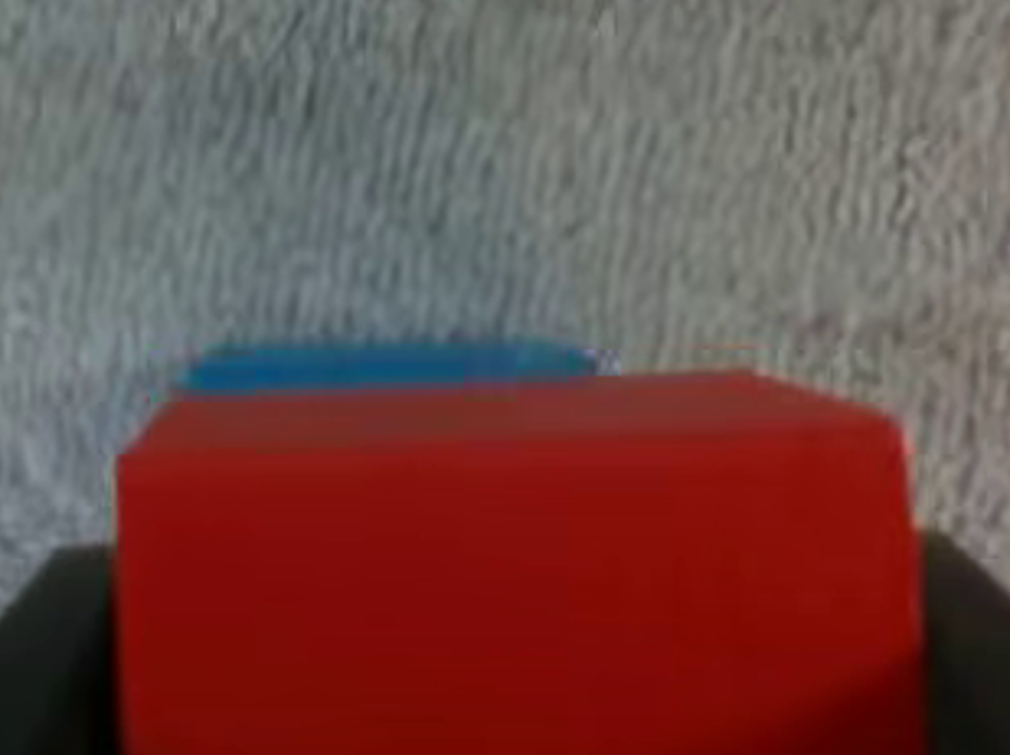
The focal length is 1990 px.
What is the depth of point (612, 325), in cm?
23.2
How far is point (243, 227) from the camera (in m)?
0.231
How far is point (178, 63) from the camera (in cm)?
23.3
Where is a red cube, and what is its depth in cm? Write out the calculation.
Position in the image: (580, 625)
Edge pixels: (119, 622), (920, 622)
Span in the image = 920 − 119 = 801 px
Actual span ≈ 4.0 cm
Depth = focal length × actual span / span in the image = 1990 × 4.0 / 801 = 9.9 cm
